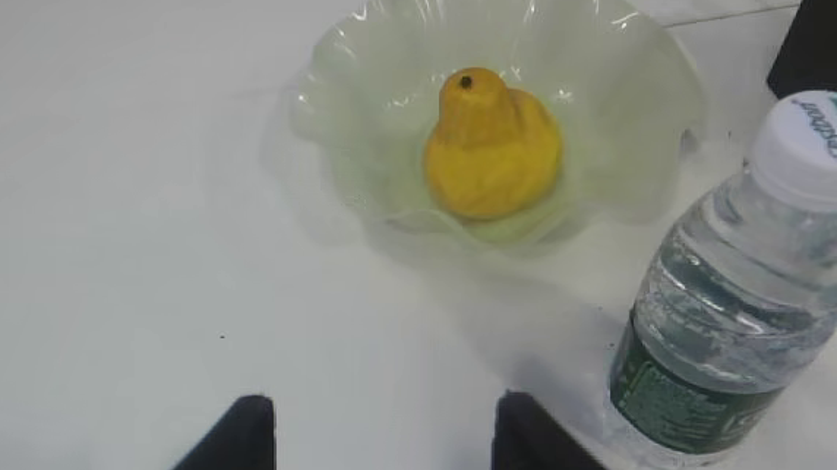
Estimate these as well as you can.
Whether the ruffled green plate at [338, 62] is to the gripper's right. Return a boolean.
false
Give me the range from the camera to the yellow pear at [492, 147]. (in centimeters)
36.4 cm
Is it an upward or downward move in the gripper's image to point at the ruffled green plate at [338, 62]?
up
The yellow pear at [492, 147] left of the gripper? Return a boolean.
false
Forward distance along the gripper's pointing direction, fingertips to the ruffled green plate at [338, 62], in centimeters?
34.7 cm
